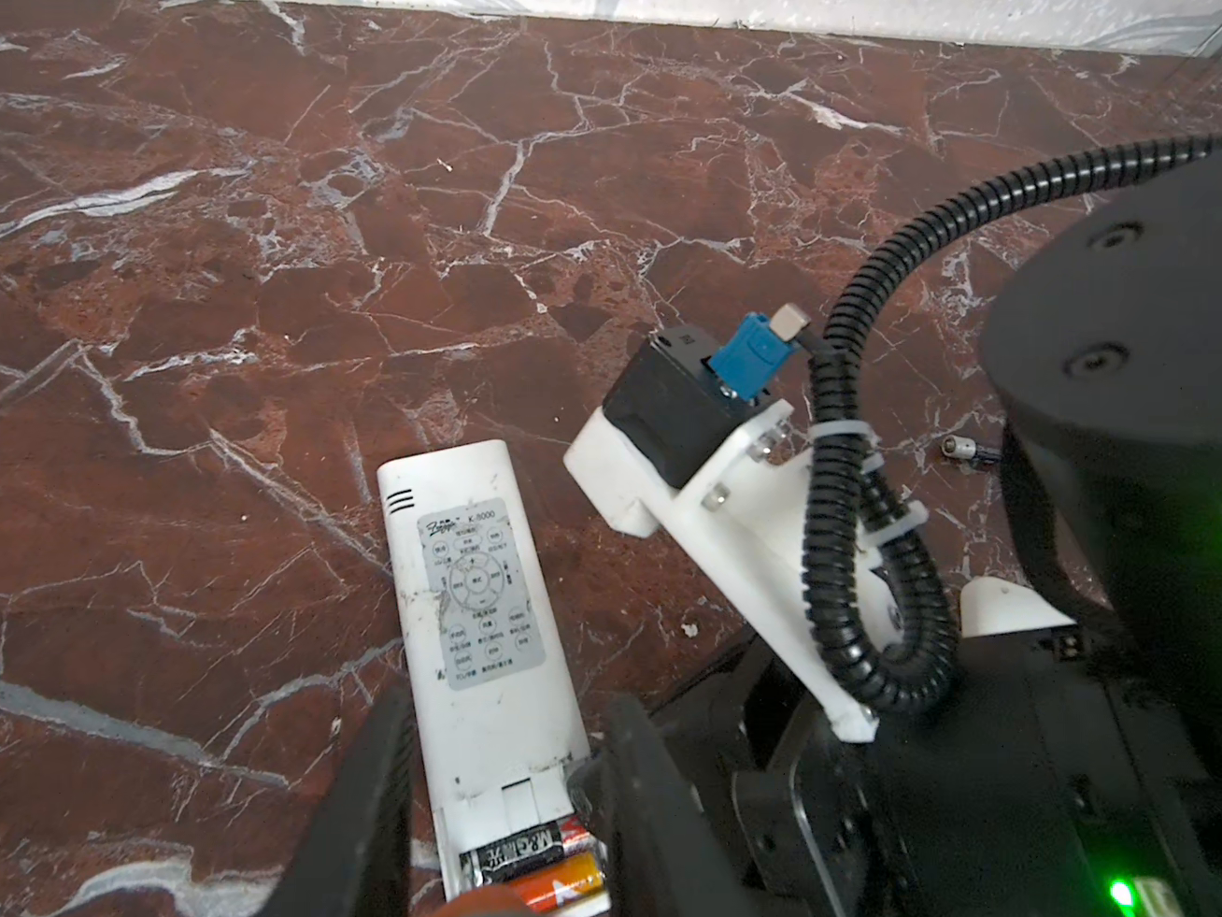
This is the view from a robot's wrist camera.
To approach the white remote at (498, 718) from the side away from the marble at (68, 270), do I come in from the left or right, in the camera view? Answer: right
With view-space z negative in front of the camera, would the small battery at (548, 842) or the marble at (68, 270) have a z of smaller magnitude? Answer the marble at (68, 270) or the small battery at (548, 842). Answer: the small battery
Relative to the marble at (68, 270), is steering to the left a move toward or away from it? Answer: toward
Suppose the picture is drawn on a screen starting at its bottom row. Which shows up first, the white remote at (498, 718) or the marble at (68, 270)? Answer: the white remote
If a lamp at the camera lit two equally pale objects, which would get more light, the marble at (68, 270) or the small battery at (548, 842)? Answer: the small battery
